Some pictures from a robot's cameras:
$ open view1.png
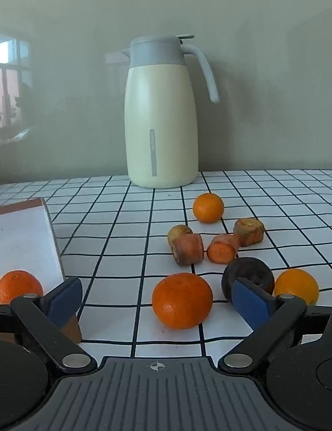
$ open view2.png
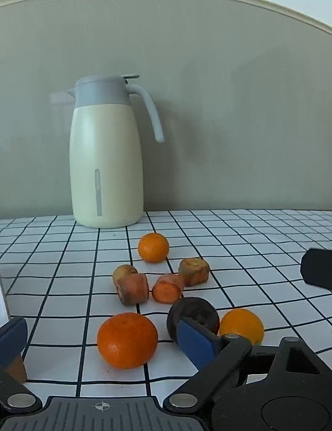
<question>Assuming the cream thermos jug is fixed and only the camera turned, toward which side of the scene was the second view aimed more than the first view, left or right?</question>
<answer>right</answer>
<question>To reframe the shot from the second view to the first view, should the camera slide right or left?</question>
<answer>left</answer>
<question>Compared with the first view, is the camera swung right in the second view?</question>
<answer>yes</answer>
